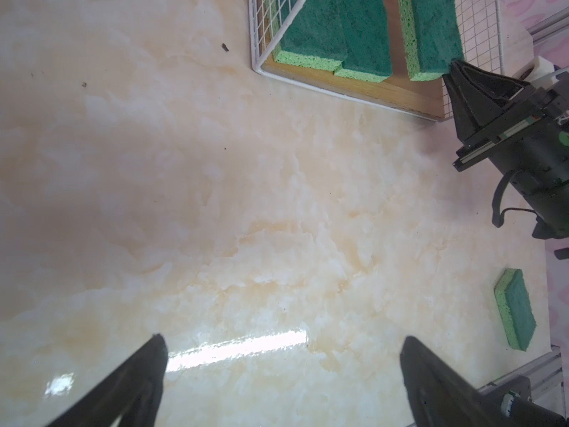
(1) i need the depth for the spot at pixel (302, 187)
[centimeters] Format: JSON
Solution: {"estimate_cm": 23.5}
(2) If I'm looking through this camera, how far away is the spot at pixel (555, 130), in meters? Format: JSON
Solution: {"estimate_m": 0.226}
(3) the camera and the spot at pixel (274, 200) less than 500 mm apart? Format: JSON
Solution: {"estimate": true}
